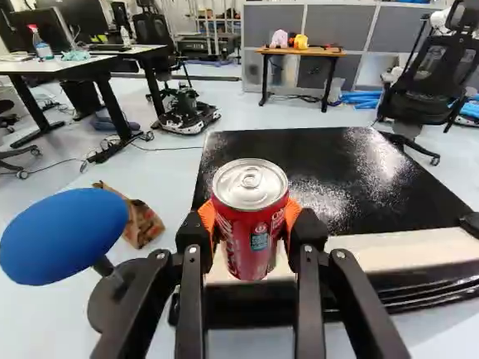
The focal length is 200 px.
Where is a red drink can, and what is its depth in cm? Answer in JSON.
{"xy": [251, 187], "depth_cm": 13.8}
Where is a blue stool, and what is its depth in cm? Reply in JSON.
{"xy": [63, 235], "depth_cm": 50.5}
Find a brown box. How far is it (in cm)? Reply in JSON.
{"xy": [144, 226], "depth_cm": 105.2}
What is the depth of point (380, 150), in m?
0.460
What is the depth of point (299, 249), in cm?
12.7
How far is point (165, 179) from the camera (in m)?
1.577
